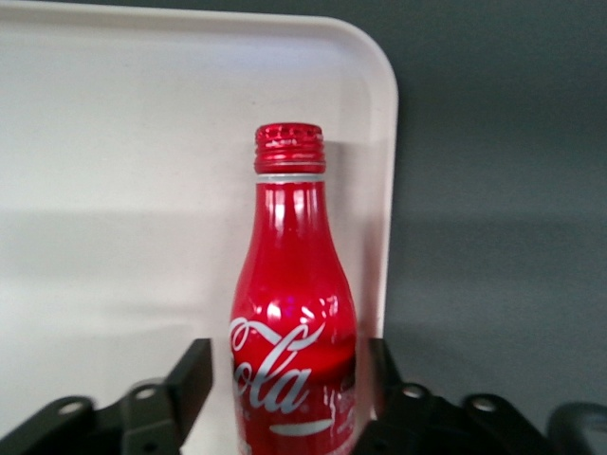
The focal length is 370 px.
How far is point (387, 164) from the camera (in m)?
0.18
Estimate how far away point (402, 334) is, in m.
0.19
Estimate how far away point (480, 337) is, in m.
0.19
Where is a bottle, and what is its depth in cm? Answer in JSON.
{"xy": [294, 317], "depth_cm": 13.4}
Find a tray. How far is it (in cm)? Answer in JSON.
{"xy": [134, 108], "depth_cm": 17.5}
